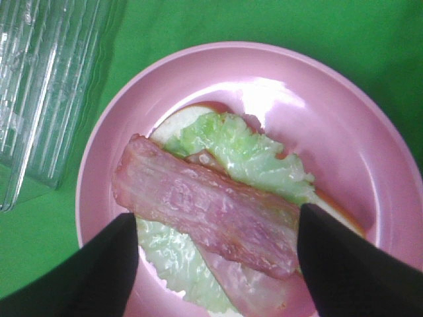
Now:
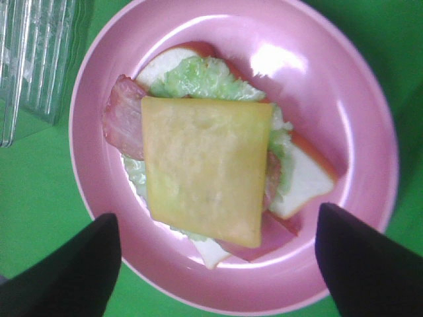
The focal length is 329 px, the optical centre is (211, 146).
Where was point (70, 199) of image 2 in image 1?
hidden
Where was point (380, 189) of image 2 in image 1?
[414, 240]
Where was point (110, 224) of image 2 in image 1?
on the gripper
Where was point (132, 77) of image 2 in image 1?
[146, 135]
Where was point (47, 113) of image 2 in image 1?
[50, 177]
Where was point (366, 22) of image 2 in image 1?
[375, 78]
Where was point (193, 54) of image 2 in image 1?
[210, 111]
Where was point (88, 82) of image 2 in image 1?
[101, 141]
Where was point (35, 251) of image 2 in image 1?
out of view
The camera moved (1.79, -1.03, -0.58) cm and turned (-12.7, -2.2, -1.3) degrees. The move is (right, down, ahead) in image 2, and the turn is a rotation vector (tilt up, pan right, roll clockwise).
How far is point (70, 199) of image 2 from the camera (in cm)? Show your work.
Match in image 1: hidden, so can't triangulate
Estimated depth ≈ 30.1 cm
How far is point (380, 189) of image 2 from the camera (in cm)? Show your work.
Match in image 1: (414, 240)
Lens distortion: small
Corrected for the turn = (414, 240) rotated by (12.7, 2.2, 1.3) degrees = (422, 171)
Disparity in x = 422 - 380 = 42 px
Pixels from centre = 422 - 211 = 211 px
Depth = (focal length * move right - pixels from centre * move ahead) / disparity = (329 * 1.79 - 211 * (-0.58)) / 42 = (588.91 - (-122.38)) / 42 = 711.29 / 42 = 16.9 cm
